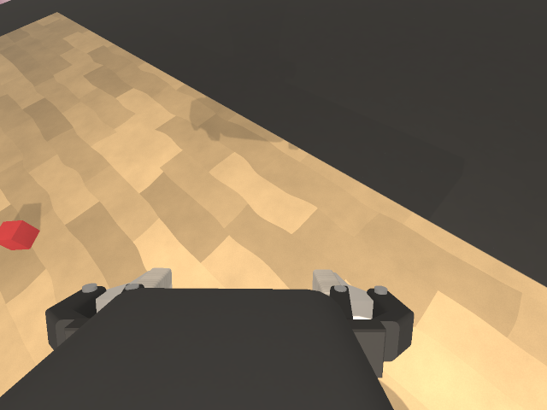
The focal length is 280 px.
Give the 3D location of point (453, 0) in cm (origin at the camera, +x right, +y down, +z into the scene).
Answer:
(114.7, -130.5, 175.8)

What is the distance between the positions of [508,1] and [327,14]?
42.36 inches

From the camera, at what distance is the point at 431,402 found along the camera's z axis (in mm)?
186

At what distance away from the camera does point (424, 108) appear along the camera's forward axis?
4.053ft

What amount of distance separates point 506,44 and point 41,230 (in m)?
2.028

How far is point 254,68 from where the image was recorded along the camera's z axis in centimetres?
159.7

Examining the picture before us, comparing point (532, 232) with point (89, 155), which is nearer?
point (89, 155)

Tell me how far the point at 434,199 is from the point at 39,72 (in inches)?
44.71

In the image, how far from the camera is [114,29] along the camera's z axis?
85.84 inches

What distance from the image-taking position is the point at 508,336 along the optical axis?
20.1 centimetres

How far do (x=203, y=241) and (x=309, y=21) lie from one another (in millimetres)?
2030

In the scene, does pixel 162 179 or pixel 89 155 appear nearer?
pixel 162 179

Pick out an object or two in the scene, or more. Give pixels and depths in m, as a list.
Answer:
- block [17,235]: 0.288 m

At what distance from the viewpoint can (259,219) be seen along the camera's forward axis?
285mm

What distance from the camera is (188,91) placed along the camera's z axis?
43.5cm

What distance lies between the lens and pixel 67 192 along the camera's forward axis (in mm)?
342

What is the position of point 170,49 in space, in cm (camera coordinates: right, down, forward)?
(-69.5, -104.7, 186.1)

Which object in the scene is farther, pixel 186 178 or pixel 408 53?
pixel 408 53
